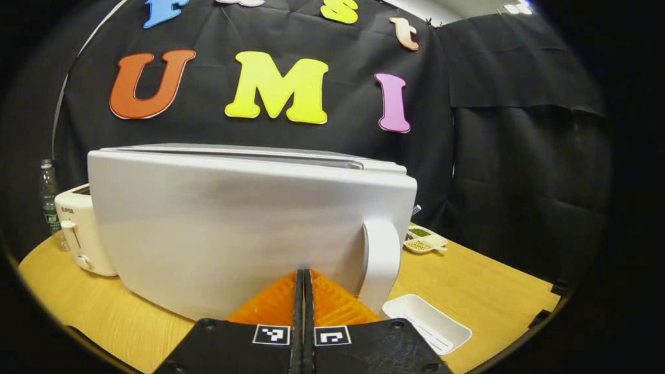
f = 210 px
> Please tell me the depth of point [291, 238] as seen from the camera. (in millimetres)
134 mm
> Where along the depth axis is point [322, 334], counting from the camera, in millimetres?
63 mm
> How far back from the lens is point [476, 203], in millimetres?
836 mm
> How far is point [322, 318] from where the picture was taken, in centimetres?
8.2 cm
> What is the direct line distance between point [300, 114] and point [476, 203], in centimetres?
90.4 cm
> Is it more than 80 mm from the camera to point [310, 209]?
yes
